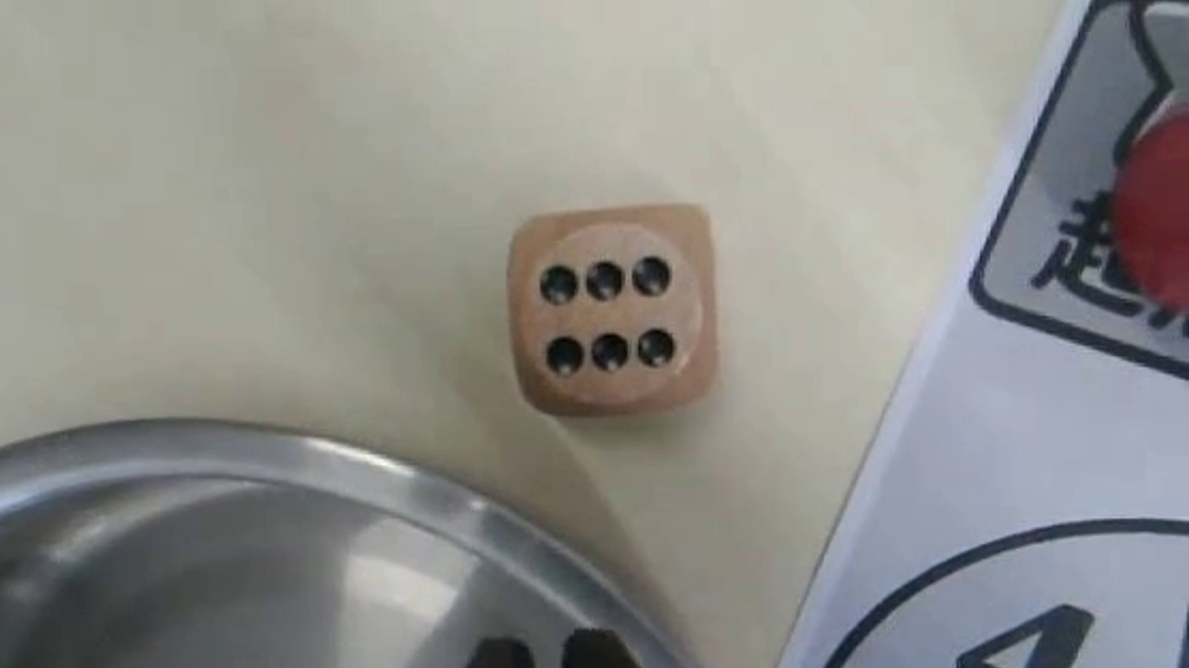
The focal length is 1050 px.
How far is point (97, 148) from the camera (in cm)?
18.4
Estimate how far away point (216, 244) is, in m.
0.18
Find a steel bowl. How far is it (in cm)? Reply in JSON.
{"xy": [133, 654], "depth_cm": 19.7}
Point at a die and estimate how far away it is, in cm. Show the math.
Location: (613, 284)
Edges: (608, 209), (618, 414)
Span in pixels = sqrt((618 - 608)**2 + (414 - 209)**2) = 205 px
Physical span ~ 2.9 cm
Depth = focal length * physical span / span in pixels = 1050 * 2.9 / 205 = 14.9 cm
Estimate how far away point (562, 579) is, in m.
0.14
